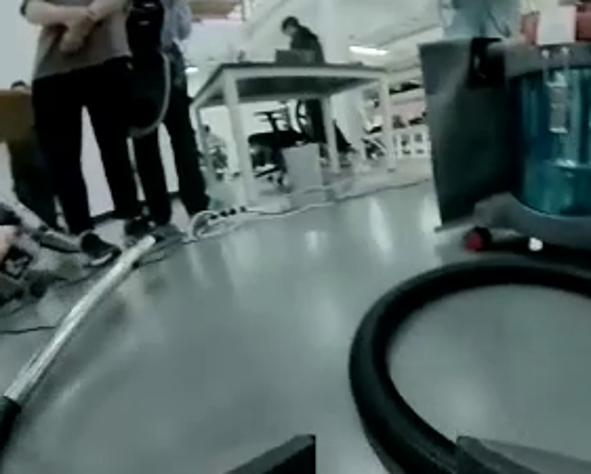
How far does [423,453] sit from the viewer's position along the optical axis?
0.166m

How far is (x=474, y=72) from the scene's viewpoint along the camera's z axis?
0.531m

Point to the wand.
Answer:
[49, 352]

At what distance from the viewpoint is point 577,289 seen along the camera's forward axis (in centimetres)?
30.2

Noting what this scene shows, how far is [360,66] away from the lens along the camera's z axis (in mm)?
1983

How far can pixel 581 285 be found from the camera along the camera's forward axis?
0.973 ft

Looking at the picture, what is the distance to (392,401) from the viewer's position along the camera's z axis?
219mm

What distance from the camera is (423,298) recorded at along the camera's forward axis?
38.3 cm
